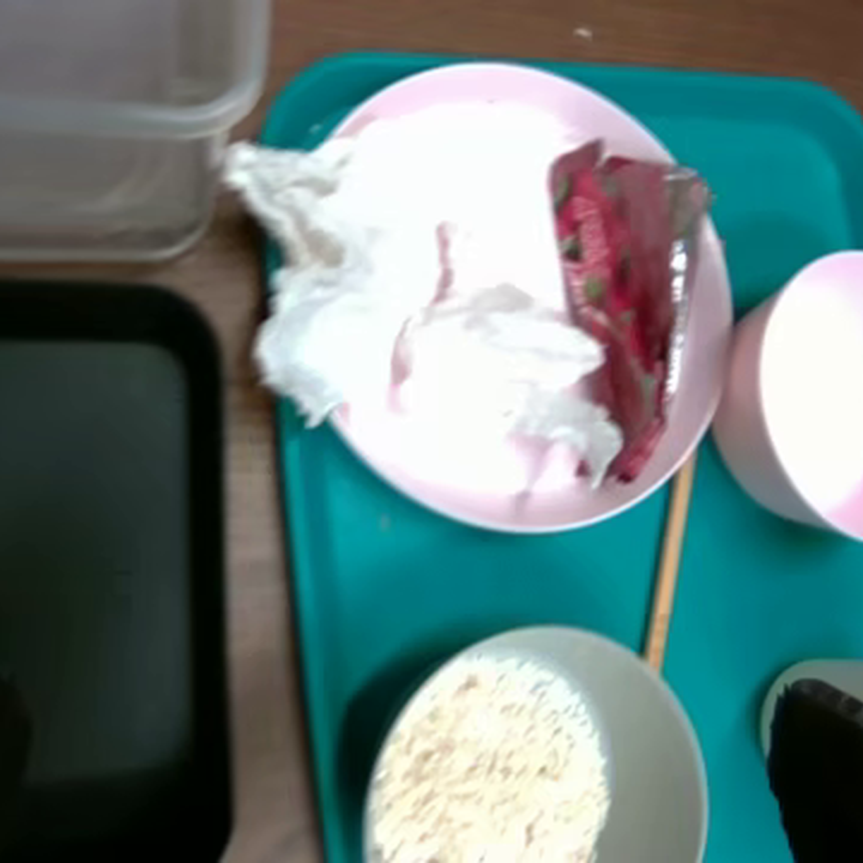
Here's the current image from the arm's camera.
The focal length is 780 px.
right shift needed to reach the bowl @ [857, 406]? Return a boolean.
true

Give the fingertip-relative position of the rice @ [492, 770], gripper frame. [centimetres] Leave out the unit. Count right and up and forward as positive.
(3.3, -16.2, 12.9)

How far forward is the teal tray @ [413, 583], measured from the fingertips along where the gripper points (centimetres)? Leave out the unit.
16.9

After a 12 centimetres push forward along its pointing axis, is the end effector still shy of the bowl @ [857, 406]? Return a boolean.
true

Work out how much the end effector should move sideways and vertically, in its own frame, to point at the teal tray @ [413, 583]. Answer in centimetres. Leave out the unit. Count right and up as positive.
(0.4, -10.8)

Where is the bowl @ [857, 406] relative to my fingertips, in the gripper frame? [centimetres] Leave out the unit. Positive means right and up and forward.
(20.9, -7.3, 25.5)

